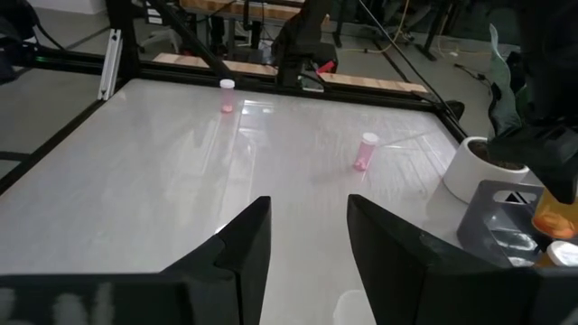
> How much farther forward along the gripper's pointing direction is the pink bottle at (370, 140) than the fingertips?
34.7 cm
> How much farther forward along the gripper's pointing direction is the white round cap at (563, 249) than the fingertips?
15.9 cm
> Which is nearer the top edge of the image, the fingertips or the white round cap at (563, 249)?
the fingertips
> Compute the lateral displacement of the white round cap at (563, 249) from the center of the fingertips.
27.8 cm to the right
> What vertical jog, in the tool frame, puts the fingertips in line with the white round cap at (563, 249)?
13.9 cm down
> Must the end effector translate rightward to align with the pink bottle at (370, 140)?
yes
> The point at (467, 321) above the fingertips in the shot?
no
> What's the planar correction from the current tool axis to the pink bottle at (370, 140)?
11.8 cm to the right, 7.6 cm down
